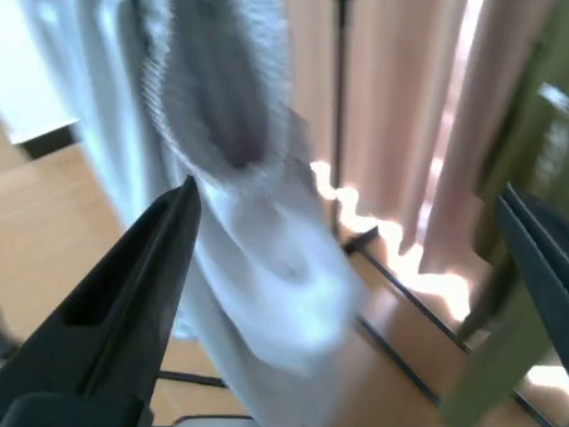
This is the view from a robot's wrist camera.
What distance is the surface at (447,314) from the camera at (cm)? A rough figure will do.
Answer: 105 centimetres
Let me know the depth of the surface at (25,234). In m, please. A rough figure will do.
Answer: 1.50 metres
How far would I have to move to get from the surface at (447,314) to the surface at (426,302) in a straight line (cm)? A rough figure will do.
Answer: 6 centimetres
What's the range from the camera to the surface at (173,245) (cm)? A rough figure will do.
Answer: 13 centimetres
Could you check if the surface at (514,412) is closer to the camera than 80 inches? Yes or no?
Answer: yes
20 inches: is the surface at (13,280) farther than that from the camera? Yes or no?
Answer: yes
